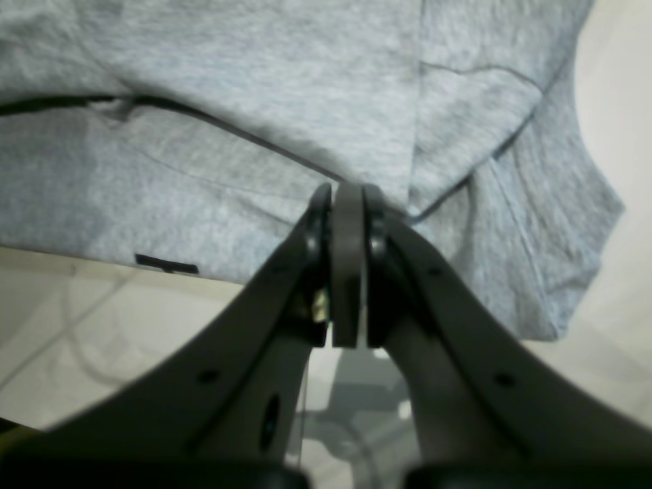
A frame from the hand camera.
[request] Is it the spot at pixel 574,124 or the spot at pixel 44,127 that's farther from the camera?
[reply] The spot at pixel 44,127.
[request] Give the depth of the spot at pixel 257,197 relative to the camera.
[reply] 10 centimetres.
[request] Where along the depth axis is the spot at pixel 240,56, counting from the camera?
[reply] 10 centimetres.
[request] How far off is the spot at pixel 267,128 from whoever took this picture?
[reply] 9 centimetres.
